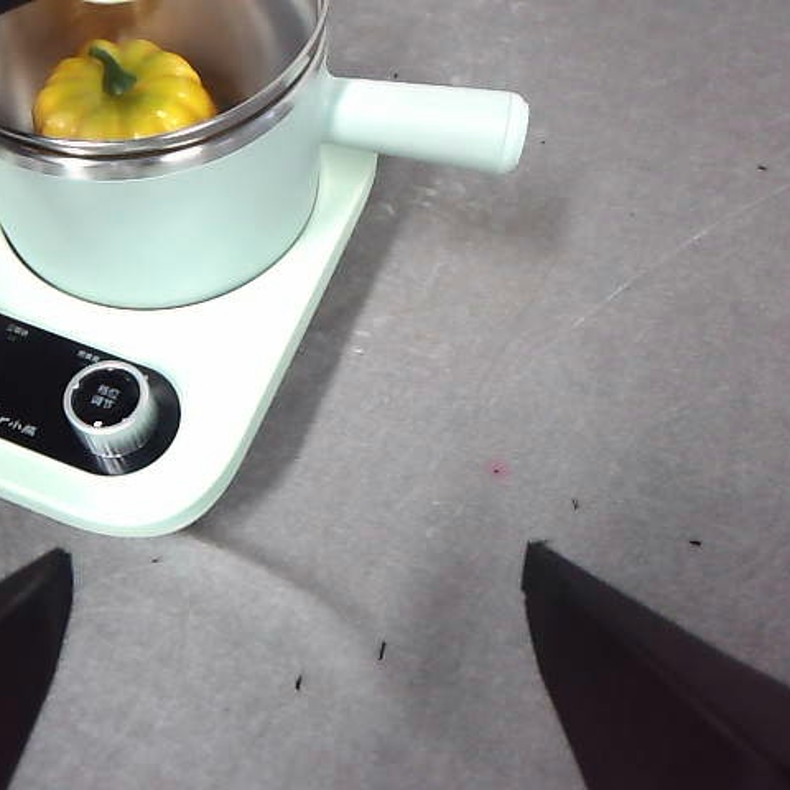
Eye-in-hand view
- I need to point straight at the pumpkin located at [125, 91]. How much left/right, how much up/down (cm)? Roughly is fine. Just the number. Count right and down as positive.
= -7, -8
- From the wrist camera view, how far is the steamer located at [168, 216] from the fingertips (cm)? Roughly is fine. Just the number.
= 19
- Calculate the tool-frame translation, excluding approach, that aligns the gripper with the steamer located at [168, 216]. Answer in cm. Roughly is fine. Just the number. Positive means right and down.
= -5, -3
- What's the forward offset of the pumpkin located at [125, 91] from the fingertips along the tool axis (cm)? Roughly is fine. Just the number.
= 24
